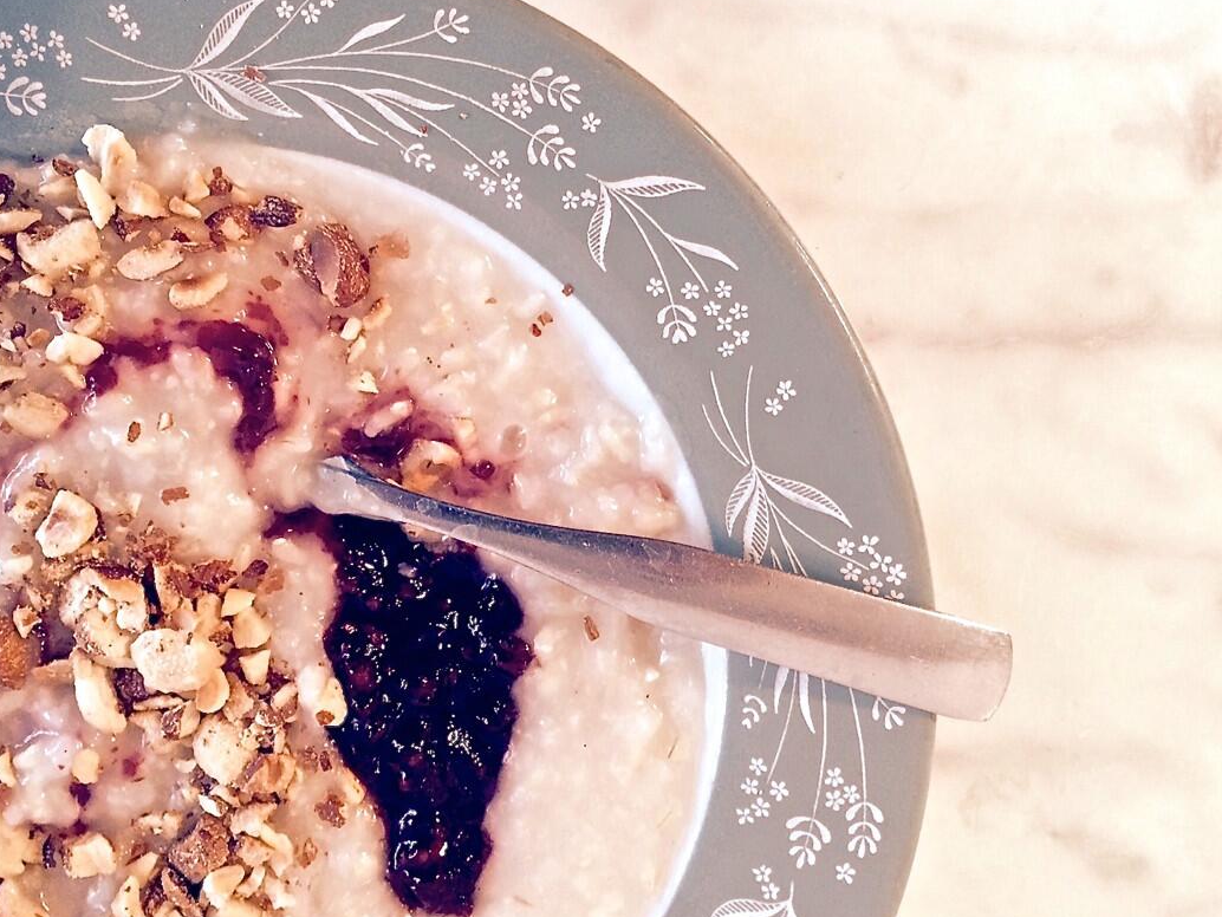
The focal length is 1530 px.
[INFO] estimated depth of the metal spoon: 23.9 cm
[INFO] Euclidean distance the surface at x=314, y=356 to the metal spoon near x=723, y=599: 7.7 cm
[INFO] the berry jam near x=426, y=701 camera range: 25.7 cm
[INFO] the toasted nut piece near x=174, y=659 depth value: 23.8 cm
[INFO] the surface at x=964, y=532 depth from viewpoint: 26.5 cm
[INFO] viewer distance to the surface at x=389, y=84: 23.7 cm
